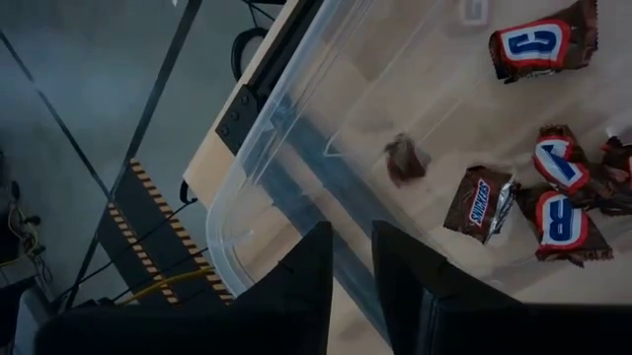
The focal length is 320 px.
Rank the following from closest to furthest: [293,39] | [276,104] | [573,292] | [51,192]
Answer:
[276,104] → [573,292] → [293,39] → [51,192]

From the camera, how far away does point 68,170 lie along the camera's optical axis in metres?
2.487

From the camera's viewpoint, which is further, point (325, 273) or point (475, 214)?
point (475, 214)

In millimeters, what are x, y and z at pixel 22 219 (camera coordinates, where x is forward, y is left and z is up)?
(3107, 2905, -385)

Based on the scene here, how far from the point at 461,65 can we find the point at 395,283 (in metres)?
0.180

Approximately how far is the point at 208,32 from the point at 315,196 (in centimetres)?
142.1

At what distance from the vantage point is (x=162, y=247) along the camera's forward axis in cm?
194.7

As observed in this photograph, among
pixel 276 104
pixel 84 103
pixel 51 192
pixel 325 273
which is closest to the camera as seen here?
pixel 325 273

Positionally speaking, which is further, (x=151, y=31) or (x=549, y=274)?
(x=151, y=31)

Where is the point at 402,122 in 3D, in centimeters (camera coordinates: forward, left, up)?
(23.7, -6.2, 4.3)

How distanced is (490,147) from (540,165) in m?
0.031

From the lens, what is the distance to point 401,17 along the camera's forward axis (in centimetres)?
21.9

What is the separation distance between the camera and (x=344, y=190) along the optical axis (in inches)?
10.74

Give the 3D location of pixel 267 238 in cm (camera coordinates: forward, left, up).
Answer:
(33.7, 5.4, -6.1)

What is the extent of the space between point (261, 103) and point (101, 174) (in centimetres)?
250.9

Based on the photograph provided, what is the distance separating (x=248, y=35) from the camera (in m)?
1.318

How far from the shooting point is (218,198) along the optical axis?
14.0 cm

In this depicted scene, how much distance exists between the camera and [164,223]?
1888 mm

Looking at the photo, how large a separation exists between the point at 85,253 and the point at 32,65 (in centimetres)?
153.5

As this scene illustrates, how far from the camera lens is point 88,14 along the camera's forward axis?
1.872 metres

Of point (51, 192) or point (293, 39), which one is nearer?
point (293, 39)

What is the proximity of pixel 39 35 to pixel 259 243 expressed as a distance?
113.32 inches

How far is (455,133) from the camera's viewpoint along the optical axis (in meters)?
0.220
